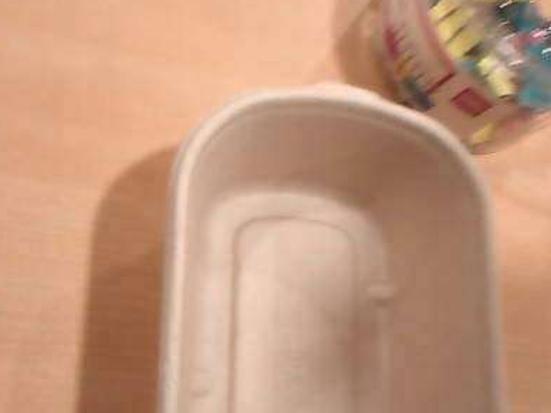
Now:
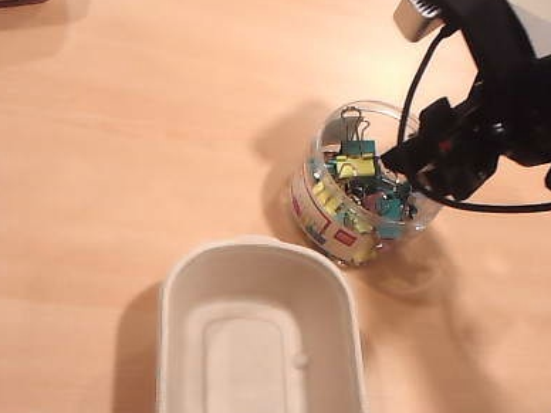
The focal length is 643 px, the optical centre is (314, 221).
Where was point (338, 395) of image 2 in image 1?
[447, 362]
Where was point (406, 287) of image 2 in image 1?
[533, 189]
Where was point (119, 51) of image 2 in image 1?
out of view
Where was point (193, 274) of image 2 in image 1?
[228, 145]
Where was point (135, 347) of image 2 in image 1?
[123, 254]
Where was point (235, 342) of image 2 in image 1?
[283, 258]
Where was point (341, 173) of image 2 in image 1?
out of view
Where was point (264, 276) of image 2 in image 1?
[341, 156]
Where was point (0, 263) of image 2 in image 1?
out of view
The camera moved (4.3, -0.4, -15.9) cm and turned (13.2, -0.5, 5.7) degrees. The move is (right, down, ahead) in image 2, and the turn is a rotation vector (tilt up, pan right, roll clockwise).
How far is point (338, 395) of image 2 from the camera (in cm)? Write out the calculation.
Same point in image 1: (447, 362)
Lens distortion: small
With the camera's turn undone = (447, 362) rotated by (-13.2, 0.5, -5.7) degrees = (486, 513)
Parallax in x = 486 - 338 = 148 px
Pixels from centre = 486 - 314 = 172 px
Depth = (focal length × move right - pixels from centre × move ahead) / parallax = (643 × 4.3 - 172 × (-15.9)) / 148 = (2764.9 - (-2734.8)) / 148 = 5499.7 / 148 = 37.2 cm
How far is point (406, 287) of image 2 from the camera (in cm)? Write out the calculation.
Same point in image 1: (533, 189)
Lens distortion: small
With the camera's turn undone = (533, 189) rotated by (-13.2, 0.5, -5.7) degrees = (545, 316)
Parallax in x = 545 - 406 = 139 px
Pixels from centre = 545 - 314 = 231 px
Depth = (focal length × move right - pixels from centre × move ahead) / parallax = (643 × 4.3 - 231 × (-15.9)) / 139 = (2764.9 - (-3672.9)) / 139 = 6437.8 / 139 = 46.3 cm
